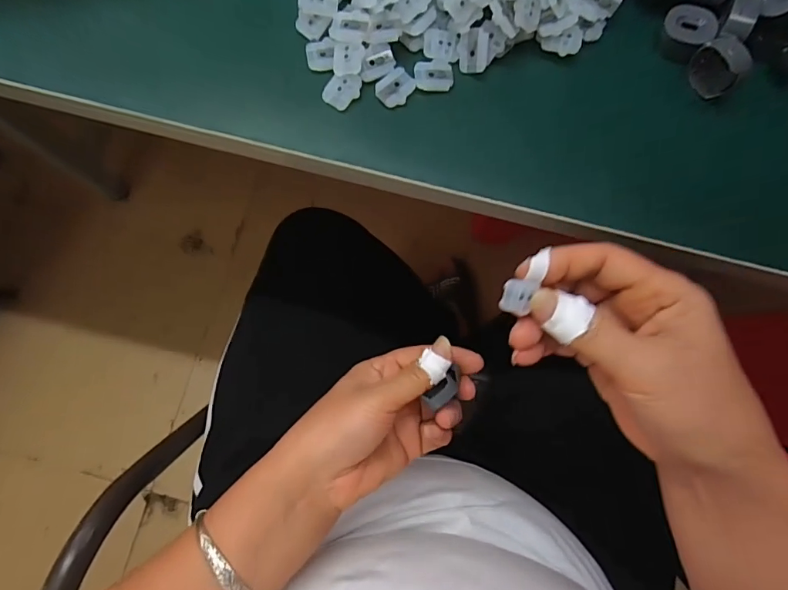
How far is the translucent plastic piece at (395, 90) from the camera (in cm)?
25.3
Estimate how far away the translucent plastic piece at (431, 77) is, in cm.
25.5
